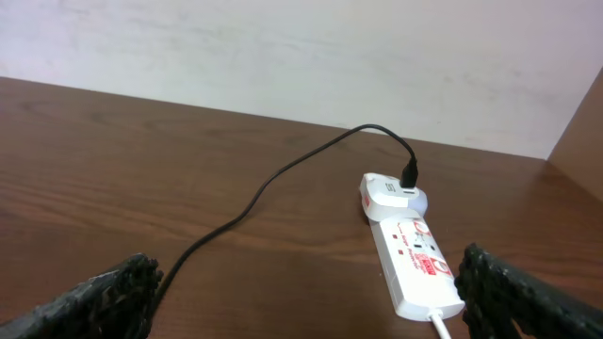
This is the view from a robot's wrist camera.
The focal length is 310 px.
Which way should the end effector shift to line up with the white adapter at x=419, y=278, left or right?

Right.

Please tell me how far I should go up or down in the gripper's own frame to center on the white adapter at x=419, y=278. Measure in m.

Down by 0.141 m.

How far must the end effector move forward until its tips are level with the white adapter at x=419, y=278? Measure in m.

Approximately 0.146 m.

